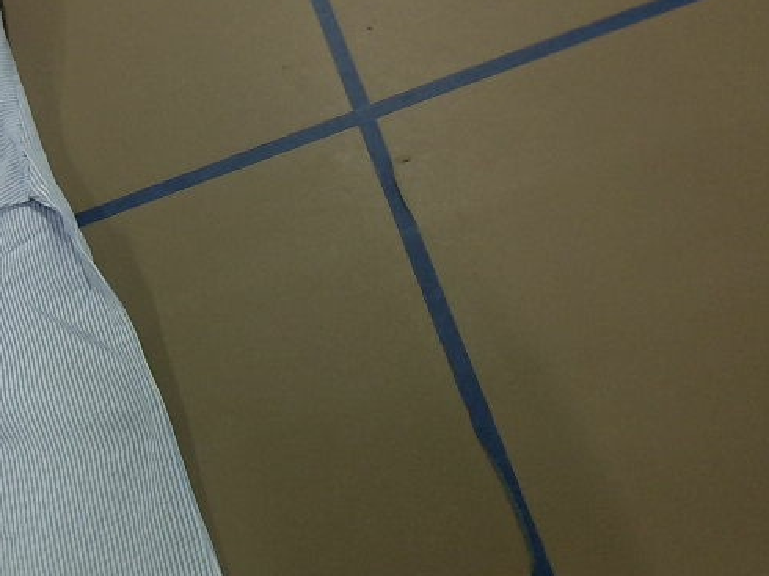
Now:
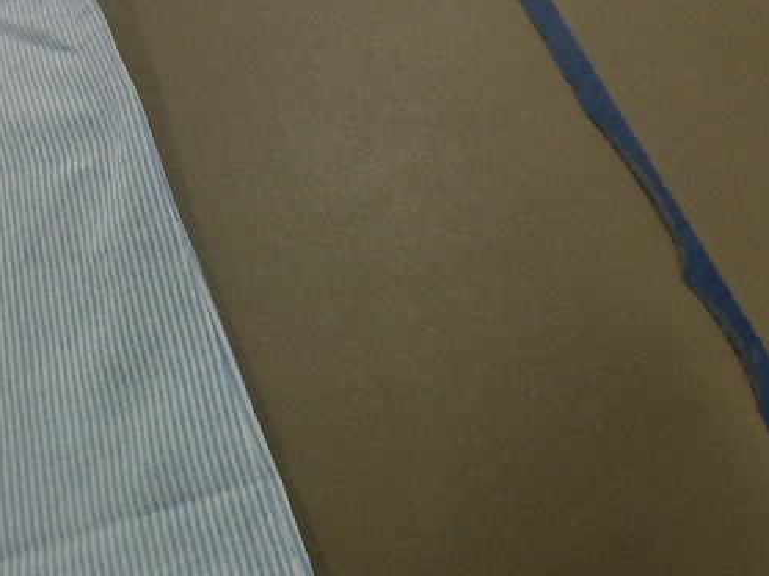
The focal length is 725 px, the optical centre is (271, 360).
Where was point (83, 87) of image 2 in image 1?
[123, 385]
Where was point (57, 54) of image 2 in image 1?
[101, 350]
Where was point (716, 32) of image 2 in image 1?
[573, 366]
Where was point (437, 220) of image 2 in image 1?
[373, 518]
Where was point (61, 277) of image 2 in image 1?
[119, 551]
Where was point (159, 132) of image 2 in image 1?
[179, 428]
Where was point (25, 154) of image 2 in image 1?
[86, 444]
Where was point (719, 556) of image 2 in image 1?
out of view
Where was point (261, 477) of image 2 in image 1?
out of view
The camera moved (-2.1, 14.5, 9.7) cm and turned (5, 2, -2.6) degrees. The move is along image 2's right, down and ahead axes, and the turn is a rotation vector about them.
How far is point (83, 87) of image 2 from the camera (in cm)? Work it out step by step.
Same point in image 1: (123, 385)
Lens distortion: small
Without the rotation = (123, 385) rotated by (-5, -2, 2.6) degrees = (93, 442)
Parallax in y = 442 - 87 = 355 px
Pixels from centre = 442 - 360 = 82 px
Depth = (focal length * move down - pixels from centre * move ahead) / parallax = (725 * 14.5 - 82 * 9.7) / 355 = (10512.5 - 795.4) / 355 = 9717.1 / 355 = 27.4 cm
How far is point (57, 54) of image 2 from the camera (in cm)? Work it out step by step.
Same point in image 1: (101, 350)
Lens distortion: small
Without the rotation = (101, 350) rotated by (-5, -2, 2.6) degrees = (73, 405)
Parallax in y = 405 - 54 = 351 px
Pixels from centre = 405 - 360 = 45 px
Depth = (focal length * move down - pixels from centre * move ahead) / parallax = (725 * 14.5 - 45 * 9.7) / 351 = (10512.5 - 436.5) / 351 = 10076 / 351 = 28.7 cm
